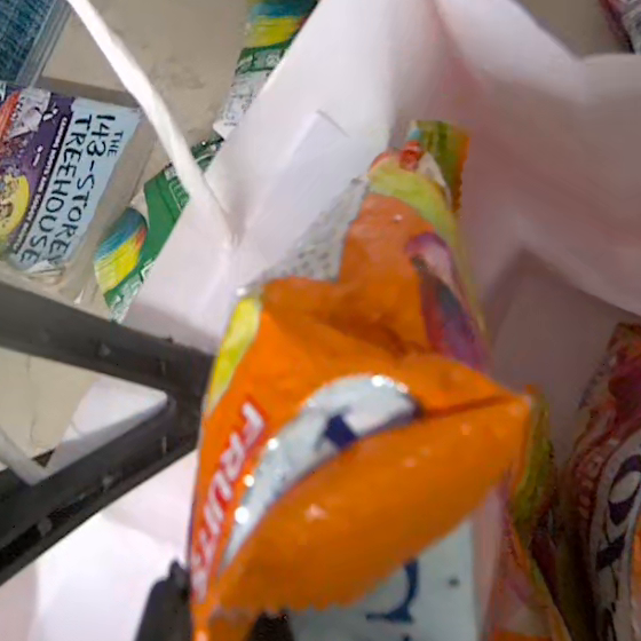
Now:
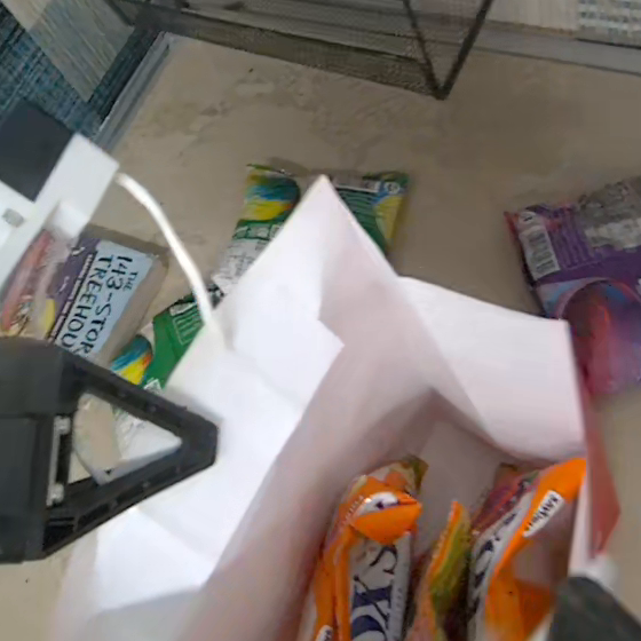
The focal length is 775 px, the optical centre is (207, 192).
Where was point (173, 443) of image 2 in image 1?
[153, 401]
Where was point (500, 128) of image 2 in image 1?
out of view
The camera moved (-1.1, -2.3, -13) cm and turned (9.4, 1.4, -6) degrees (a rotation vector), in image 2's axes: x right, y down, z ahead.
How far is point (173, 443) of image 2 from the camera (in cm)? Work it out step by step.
In image 1: (153, 401)
Lens distortion: small, but non-square pixels can throw off triangulation
Estimated depth ≈ 29.2 cm
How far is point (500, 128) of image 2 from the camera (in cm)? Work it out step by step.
In image 1: out of view, so can't triangulate
Estimated depth ≈ 59.8 cm
